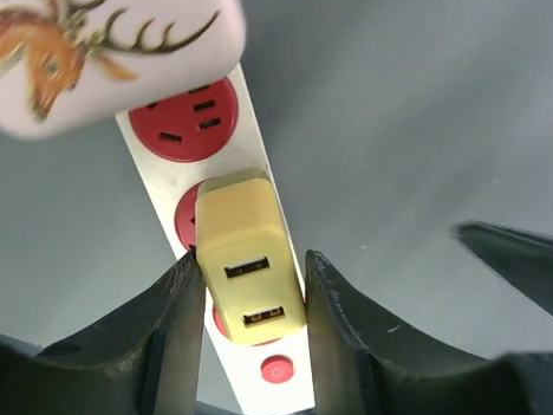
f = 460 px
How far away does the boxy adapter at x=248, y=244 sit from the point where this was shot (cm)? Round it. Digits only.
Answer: 13
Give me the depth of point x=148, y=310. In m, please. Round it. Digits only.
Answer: 0.09
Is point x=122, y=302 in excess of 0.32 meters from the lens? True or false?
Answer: false
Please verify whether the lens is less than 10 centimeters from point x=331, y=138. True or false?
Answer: false
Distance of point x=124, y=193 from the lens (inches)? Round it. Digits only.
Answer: 8
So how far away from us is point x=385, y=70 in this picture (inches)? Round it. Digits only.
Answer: 9
